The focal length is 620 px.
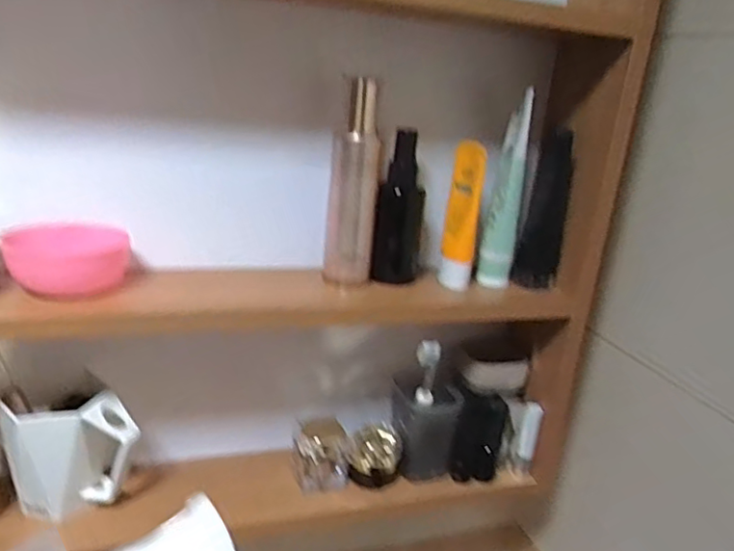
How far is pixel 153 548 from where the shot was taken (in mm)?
280

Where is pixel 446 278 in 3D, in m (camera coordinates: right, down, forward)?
(0.074, 0.003, 0.570)

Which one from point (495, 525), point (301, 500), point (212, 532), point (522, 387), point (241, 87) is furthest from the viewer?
point (495, 525)

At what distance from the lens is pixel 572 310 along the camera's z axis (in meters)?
0.577

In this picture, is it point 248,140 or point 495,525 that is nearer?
point 248,140

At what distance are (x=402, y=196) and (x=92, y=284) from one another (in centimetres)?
25.9

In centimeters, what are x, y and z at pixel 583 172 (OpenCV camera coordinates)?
(19.1, -9.1, 54.3)

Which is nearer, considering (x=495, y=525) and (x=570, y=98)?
(x=570, y=98)

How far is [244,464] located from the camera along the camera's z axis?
600mm

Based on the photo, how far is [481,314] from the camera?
1.904 ft

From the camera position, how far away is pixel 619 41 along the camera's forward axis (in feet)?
1.685

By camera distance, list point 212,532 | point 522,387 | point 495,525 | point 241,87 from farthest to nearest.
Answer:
point 495,525, point 522,387, point 241,87, point 212,532

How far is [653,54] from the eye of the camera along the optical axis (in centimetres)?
49.0

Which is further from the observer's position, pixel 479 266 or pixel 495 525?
pixel 495 525

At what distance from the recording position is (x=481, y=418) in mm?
612

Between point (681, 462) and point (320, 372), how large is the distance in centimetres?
37.2

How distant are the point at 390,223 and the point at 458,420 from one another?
209 mm

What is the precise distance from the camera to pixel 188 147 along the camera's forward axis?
541 mm

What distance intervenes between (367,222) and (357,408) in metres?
0.229

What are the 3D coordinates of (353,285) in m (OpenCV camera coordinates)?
(-0.012, 0.009, 0.534)

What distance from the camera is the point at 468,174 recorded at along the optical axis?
0.544 m

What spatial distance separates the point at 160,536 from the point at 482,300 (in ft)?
1.236

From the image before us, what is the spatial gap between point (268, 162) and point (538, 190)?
25.3 cm
